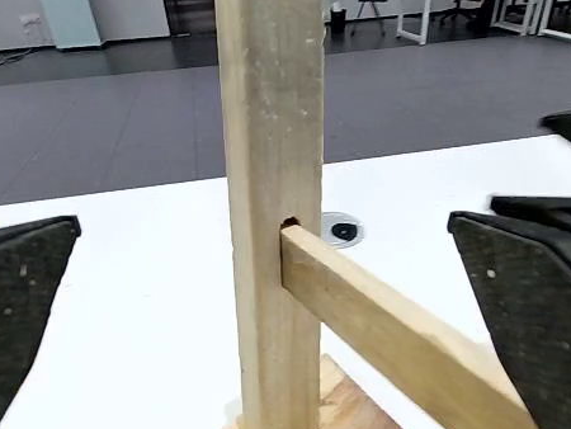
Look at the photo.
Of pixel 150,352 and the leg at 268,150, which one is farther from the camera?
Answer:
Pixel 150,352 is further.
